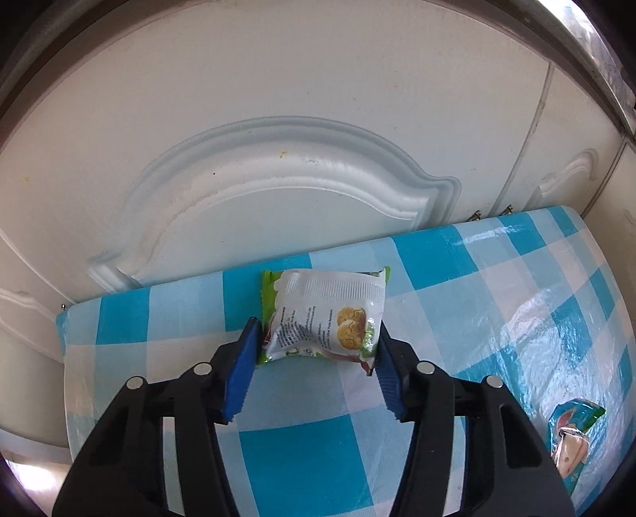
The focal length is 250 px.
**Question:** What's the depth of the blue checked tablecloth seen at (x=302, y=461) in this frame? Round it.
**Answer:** Roughly 3 inches.

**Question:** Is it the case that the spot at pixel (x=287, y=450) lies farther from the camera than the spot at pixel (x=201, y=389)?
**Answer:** Yes.

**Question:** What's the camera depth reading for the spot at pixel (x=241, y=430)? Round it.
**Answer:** It's roughly 4 inches from the lens.

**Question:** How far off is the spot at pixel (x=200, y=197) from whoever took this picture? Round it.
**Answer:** 4 inches or so.

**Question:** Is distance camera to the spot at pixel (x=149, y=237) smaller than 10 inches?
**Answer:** Yes.

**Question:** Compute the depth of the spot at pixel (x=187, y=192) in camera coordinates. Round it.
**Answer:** Close to 4 inches.

